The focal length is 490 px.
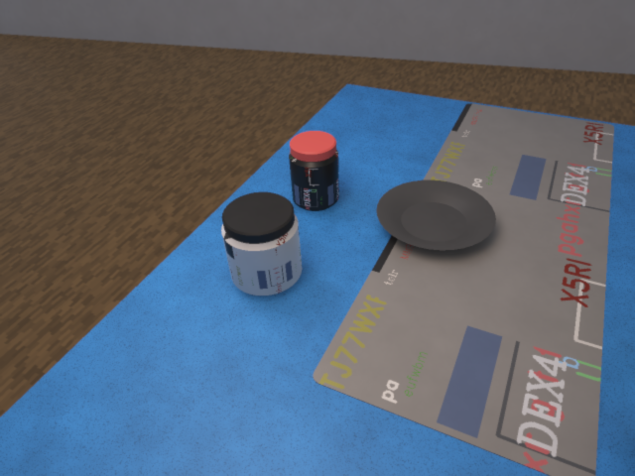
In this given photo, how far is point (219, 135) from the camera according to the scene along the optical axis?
8.764 feet

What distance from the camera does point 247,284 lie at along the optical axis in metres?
0.550

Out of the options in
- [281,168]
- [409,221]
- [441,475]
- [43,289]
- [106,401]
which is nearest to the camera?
[441,475]

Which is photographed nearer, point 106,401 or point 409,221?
point 106,401

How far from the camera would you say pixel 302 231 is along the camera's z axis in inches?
25.74

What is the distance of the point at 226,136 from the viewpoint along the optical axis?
265.9 centimetres

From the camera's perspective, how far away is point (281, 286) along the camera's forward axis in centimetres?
55.5

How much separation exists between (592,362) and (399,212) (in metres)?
0.291

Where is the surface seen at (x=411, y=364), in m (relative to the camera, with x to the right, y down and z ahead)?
(0.093, 0.125, 0.484)

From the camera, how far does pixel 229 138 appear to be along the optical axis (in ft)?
8.662

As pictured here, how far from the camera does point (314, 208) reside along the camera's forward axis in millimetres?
677

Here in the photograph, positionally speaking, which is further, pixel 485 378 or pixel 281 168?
pixel 281 168

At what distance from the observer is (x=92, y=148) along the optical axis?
2.619m

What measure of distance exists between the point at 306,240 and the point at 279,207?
0.111 metres

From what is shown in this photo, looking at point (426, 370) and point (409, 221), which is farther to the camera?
point (409, 221)

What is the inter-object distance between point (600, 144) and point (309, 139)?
493mm

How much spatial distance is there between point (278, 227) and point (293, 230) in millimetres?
27

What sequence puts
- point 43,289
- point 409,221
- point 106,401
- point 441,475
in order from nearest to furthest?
point 441,475 < point 106,401 < point 409,221 < point 43,289

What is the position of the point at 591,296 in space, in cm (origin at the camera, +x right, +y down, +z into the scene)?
(30.5, 6.5, 54.3)

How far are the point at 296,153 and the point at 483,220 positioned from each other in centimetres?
25.8

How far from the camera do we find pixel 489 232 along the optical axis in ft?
1.984

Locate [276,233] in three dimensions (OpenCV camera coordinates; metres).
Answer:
(-0.043, -0.005, 0.512)

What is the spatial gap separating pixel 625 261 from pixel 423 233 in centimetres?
23.9
